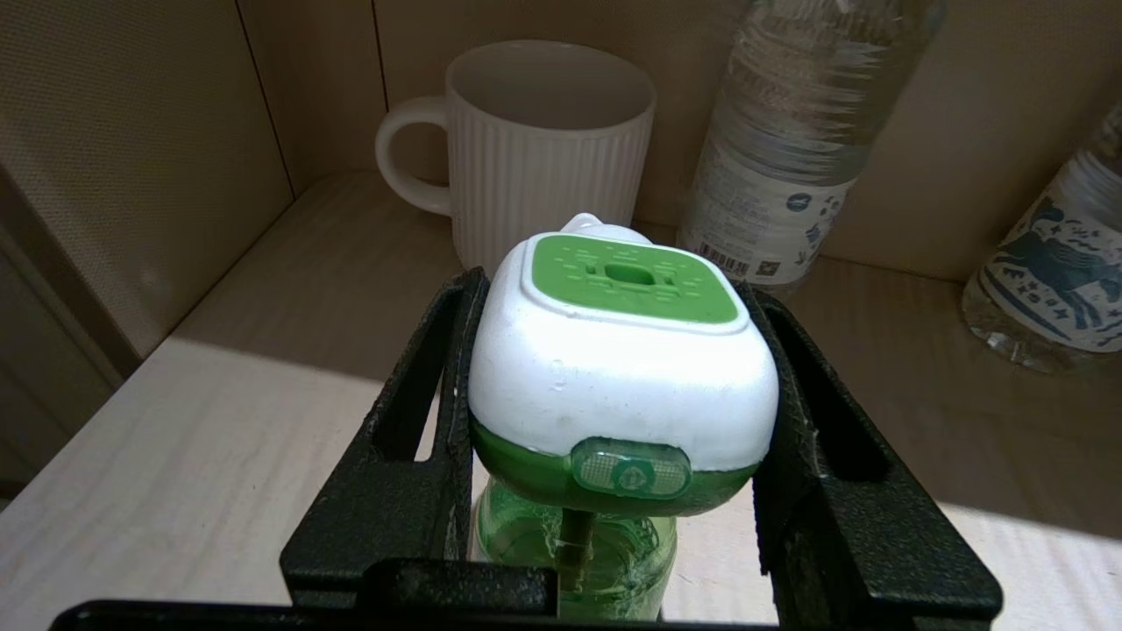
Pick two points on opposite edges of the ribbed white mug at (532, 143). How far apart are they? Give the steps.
Physical span ≈ 14.1 cm
Endpoints: (398, 194), (655, 97)
Apparent span = √((655 − 398)² + (194 − 97)²) = 275 px
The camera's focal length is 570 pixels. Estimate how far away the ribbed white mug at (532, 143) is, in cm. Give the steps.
Depth = focal length × physical span / apparent span = 570 × 14.1 / 275 = 29.2 cm
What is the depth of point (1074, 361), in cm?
27.0
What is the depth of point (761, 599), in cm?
18.9
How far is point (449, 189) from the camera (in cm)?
31.4
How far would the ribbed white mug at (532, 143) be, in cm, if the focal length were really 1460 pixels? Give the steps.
Depth = focal length × physical span / apparent span = 1460 × 14.1 / 275 = 74.9 cm
